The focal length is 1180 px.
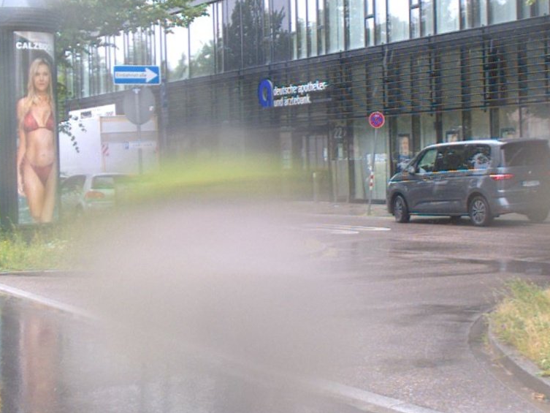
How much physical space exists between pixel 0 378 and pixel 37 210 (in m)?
3.04

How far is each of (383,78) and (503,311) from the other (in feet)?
77.1

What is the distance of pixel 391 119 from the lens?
38637 mm

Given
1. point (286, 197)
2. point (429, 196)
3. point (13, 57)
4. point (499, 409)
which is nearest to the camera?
point (499, 409)

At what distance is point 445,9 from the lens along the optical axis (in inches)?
1425

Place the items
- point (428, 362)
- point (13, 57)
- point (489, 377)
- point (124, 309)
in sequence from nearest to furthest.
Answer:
1. point (489, 377)
2. point (428, 362)
3. point (124, 309)
4. point (13, 57)

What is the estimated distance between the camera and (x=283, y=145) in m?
51.2

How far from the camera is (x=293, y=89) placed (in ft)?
141

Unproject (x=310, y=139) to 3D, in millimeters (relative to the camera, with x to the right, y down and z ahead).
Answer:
(1303, -2380, 43743)

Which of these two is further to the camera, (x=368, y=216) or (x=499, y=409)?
(x=368, y=216)

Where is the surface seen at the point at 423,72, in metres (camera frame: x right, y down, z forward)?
(4.58, -3.94, 36.34)

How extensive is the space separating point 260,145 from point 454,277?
37136 mm

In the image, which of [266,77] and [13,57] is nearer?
[13,57]

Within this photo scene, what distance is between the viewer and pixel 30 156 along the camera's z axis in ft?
72.2

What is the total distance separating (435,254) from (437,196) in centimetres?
780

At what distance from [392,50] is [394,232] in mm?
12854

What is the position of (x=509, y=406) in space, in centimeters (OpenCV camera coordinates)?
(152, 123, 765)

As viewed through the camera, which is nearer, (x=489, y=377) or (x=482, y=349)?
(x=489, y=377)

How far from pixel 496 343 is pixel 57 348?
1350 centimetres

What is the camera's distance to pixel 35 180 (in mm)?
22089

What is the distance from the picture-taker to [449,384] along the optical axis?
8398 mm

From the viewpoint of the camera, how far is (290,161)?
5133 cm

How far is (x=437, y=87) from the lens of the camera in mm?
36177
